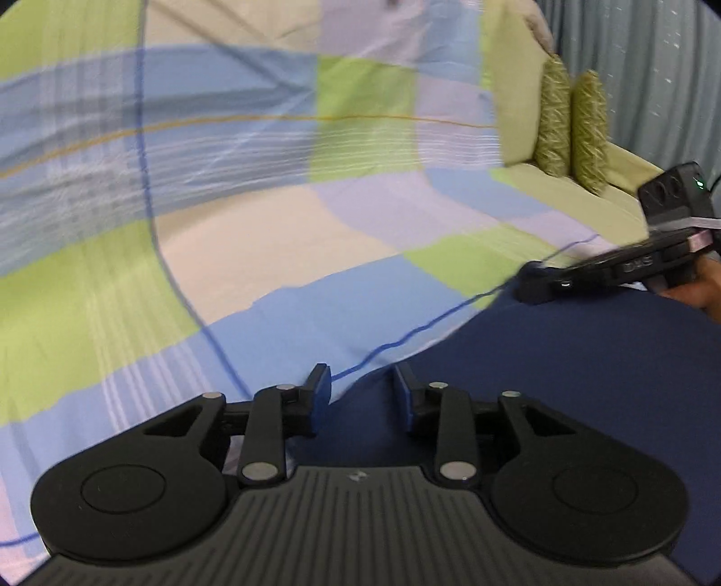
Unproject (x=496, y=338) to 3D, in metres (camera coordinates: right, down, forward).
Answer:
(0.070, 0.023, 0.164)

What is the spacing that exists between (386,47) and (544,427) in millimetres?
398

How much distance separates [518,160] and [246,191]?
2.440ft

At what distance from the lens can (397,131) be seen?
39.6cm

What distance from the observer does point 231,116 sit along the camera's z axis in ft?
0.788

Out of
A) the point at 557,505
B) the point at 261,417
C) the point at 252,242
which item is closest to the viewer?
the point at 557,505

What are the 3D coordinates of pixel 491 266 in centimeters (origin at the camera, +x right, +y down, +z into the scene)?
(11.6, -2.4, 28.1)

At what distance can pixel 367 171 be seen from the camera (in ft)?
1.267

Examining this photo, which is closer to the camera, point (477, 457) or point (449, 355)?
point (477, 457)

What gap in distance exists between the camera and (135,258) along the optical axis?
23.0cm

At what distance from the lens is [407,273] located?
0.852 feet

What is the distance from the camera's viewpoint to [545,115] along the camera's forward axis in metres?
0.734

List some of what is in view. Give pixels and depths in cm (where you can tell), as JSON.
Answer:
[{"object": "blue-grey curtain", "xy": [654, 68]}, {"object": "navy blue garment", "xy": [563, 361]}, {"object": "pale green sofa", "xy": [518, 113], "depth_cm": 63.5}]

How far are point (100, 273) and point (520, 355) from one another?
0.971ft

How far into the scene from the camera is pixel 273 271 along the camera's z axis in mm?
245

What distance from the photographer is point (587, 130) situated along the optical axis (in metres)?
0.695

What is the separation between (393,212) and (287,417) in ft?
0.924

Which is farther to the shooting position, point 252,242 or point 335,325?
point 252,242
